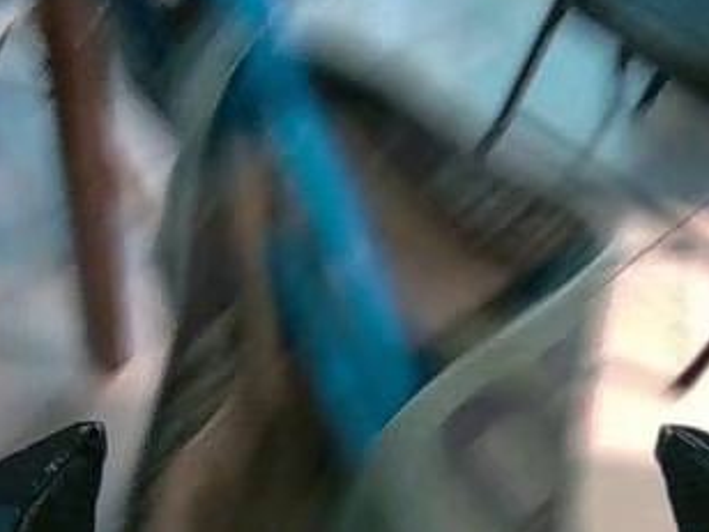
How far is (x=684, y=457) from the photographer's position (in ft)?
0.365

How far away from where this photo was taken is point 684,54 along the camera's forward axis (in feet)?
3.087

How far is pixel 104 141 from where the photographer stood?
848 mm

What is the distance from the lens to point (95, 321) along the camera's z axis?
94.0 cm

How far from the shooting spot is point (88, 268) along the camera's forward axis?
903 millimetres

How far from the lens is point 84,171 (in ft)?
2.785

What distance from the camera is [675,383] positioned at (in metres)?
1.098

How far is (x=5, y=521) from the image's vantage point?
0.081m

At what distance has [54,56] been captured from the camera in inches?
31.90
